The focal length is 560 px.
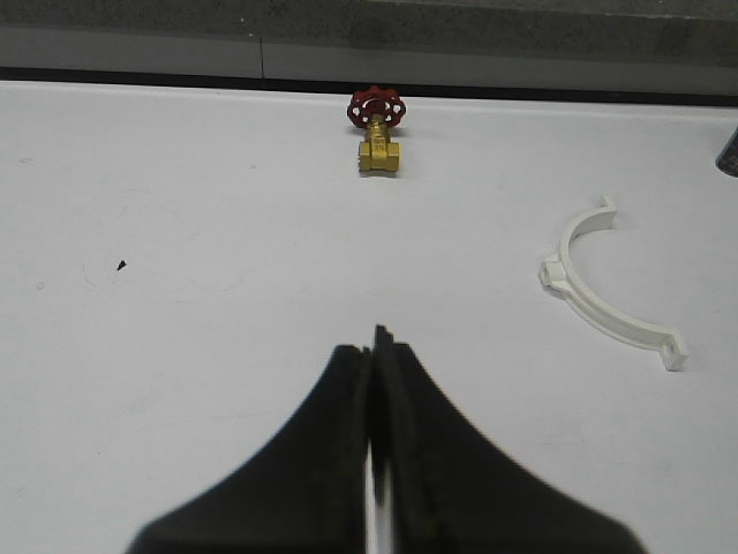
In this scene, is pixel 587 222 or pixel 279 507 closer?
pixel 279 507

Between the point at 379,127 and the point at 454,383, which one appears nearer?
the point at 454,383

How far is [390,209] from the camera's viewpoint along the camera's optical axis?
462mm

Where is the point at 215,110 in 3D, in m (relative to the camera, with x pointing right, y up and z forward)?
(-0.147, 0.134, 0.539)

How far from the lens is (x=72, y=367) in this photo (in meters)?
0.347

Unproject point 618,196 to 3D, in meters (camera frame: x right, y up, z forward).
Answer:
(0.213, 0.047, 0.488)

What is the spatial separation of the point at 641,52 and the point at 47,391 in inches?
22.43

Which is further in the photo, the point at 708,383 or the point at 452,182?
the point at 452,182

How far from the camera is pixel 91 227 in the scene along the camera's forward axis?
0.426 m

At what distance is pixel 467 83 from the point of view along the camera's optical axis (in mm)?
578

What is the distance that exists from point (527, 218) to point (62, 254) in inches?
13.95

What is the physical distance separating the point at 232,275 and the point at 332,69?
260mm

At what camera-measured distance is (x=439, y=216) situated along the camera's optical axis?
460 millimetres

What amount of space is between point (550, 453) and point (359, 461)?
288 mm

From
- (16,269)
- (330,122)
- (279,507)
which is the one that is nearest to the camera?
(279,507)

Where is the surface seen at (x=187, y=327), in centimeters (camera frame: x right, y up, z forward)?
(-12.0, -5.0, 37.2)

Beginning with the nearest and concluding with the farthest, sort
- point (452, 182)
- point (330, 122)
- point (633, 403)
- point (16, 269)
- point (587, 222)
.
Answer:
point (633, 403)
point (16, 269)
point (587, 222)
point (452, 182)
point (330, 122)

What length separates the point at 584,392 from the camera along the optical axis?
0.357 metres

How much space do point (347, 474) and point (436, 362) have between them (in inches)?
11.79

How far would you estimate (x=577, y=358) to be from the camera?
37.5 centimetres

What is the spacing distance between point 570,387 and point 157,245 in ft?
0.994

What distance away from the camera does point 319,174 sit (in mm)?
486

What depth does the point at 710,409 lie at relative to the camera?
35.5cm
